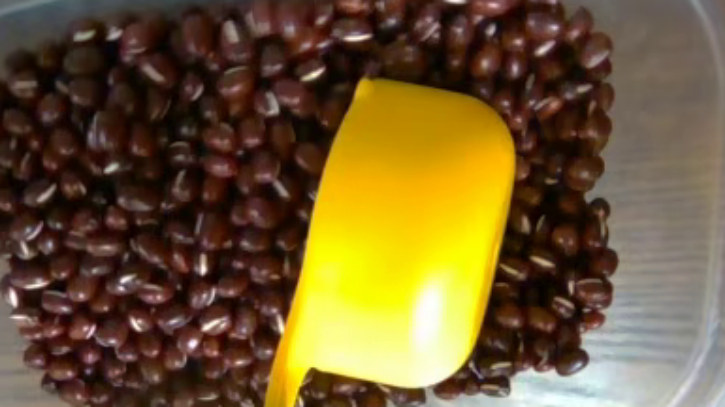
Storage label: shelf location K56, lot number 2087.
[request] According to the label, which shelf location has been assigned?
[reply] The assigned shelf location is K56.
[request] Would you say the yellow scoop at (407,240) sits under 7 centimetres away from the camera? Yes or no?
[reply] No.
[request] Is the surface at (394,81) in excess of 7 centimetres from the lens? Yes or no?
[reply] Yes.
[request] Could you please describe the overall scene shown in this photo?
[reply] The photo shows a translucent plastic container holding many small, dark reddish-brown beans with pale markings. A glossy yellow scoop lies upside down on top of them. Part of the container's bottom is bare on the right side.
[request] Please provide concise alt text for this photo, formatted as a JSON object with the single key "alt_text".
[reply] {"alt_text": "A yellow scoop resting on dark red beans in a clear plastic container"}
[request] What's the z-distance of the surface at (618,377) from the camera?
[reply] 18.9 centimetres.
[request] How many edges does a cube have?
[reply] Twelve edges
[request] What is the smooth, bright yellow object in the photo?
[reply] A plastic scoop
